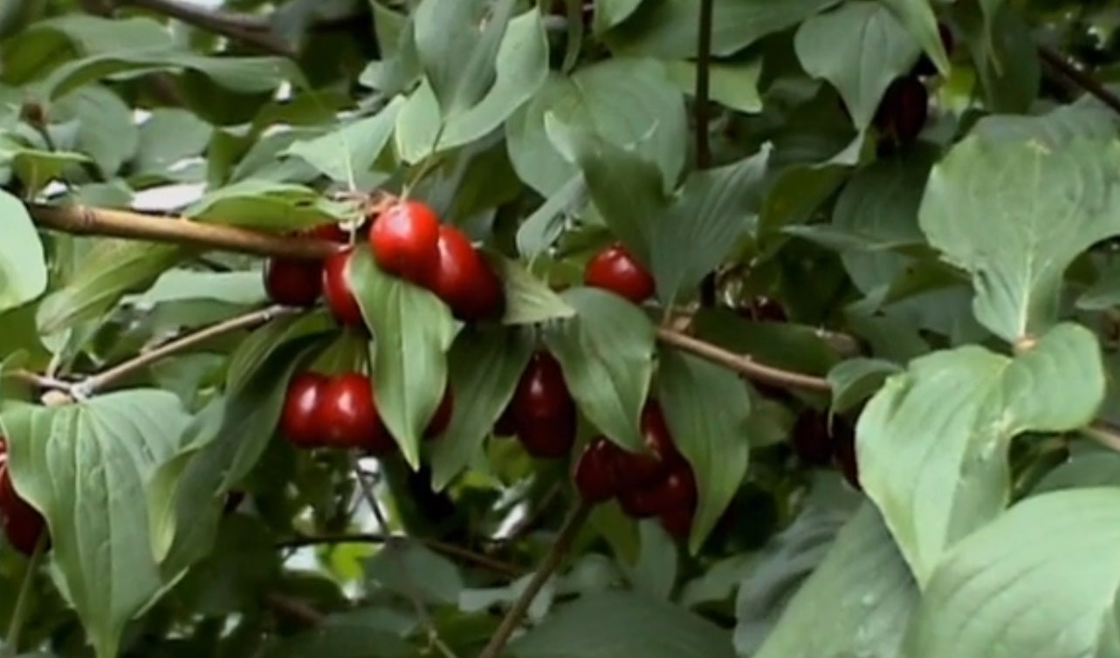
max dimension of the glossy berry at (543, 408): 1.7 cm.
which farther the green leaf at (966, 433) vs the glossy berry at (543, 408): The glossy berry.
the brown branch at (176, 232) span across: 0.4 cm.
3D dist the glossy berry at (543, 408) to the green leaf at (966, 433): 10.4 cm.
the cluster of red berry at (642, 476) z-depth: 51.8 cm.
